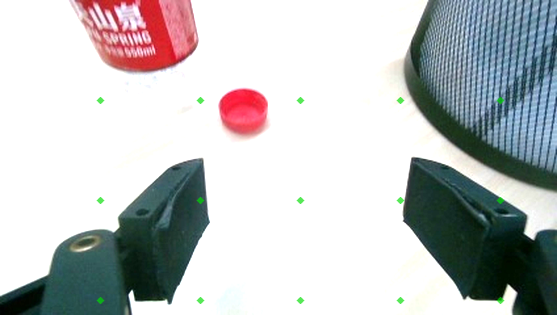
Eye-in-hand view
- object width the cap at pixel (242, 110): 3.2 centimeters
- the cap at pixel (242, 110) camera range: 20.1 centimeters
